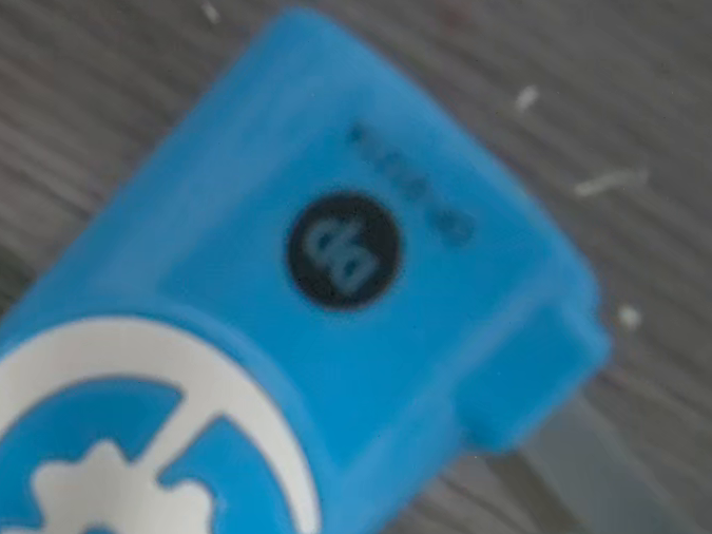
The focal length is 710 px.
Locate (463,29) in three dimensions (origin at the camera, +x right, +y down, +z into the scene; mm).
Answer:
(9, -22, 84)

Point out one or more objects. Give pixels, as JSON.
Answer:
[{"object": "flashlight", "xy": [128, 488]}, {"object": "plug", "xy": [600, 513]}]

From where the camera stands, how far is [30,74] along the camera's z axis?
7.4 centimetres

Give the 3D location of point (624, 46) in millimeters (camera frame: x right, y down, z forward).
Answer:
(25, -20, 88)

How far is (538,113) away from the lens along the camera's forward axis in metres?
0.086

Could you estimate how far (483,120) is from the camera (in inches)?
3.36

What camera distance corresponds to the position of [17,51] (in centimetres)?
7.3

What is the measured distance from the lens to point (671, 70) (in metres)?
0.089

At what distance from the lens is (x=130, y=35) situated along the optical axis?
0.076m

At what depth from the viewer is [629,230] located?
9.0 cm

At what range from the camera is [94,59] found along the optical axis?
75 millimetres
